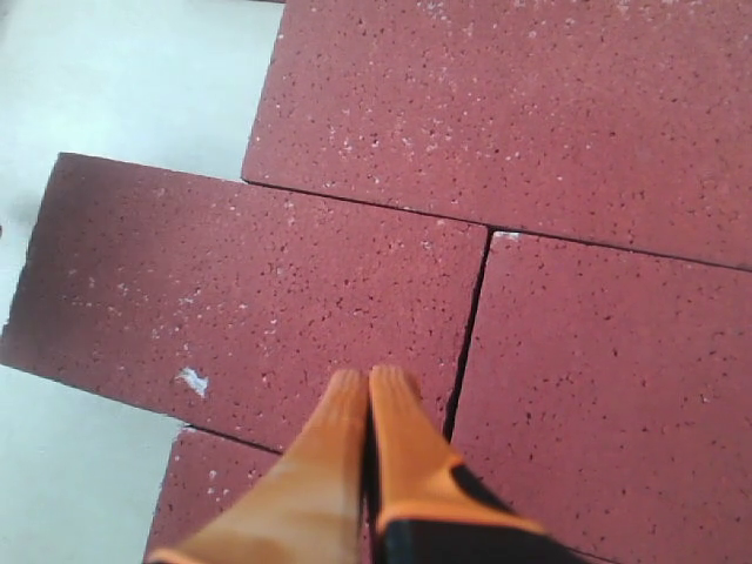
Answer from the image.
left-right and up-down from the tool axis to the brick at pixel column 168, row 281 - left: 10.2 cm; down: 4.3 cm
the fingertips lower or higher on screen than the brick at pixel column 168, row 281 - lower
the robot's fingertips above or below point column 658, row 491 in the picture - above
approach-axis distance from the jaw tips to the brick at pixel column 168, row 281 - 17.1 cm
